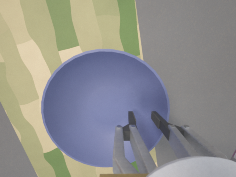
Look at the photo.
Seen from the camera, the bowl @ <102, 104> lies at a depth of 16 cm.
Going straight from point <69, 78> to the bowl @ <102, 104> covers 7 cm.
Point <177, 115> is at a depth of 18 cm.
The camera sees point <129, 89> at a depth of 16 cm.
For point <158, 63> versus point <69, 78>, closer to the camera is point <69, 78>.
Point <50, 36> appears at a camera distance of 14 cm.
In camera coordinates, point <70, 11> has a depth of 14 cm.
